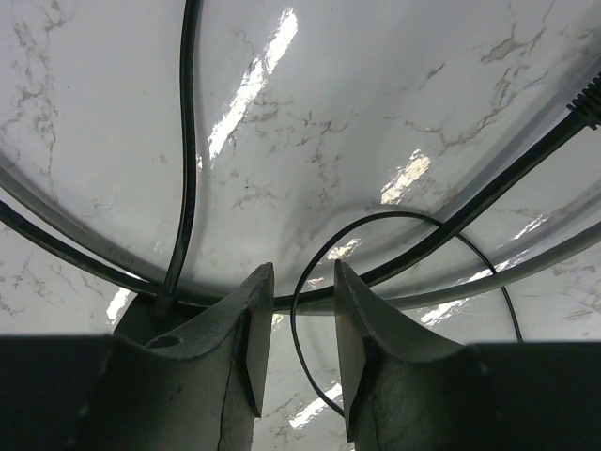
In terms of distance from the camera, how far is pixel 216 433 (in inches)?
2.67

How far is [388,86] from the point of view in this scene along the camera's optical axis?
12.9cm

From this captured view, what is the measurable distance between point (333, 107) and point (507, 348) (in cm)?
11.5

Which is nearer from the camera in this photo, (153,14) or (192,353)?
(192,353)

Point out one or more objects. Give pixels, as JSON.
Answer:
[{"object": "thin black wire", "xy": [376, 216]}]

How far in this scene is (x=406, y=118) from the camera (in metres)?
0.134

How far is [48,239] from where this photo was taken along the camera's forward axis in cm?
15.5

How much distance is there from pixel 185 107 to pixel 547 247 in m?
0.156

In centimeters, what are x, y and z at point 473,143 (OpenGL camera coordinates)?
(6.2, 3.1, -13.6)

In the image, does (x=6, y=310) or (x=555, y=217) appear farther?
(x=6, y=310)

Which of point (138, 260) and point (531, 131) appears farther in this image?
point (138, 260)

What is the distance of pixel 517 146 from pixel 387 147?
48mm

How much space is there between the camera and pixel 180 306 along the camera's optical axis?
0.164 meters

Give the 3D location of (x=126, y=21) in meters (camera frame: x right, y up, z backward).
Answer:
(-0.062, 0.071, -0.125)

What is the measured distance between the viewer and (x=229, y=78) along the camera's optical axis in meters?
0.132

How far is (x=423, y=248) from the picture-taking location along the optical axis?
0.150m

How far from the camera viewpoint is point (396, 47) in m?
0.123
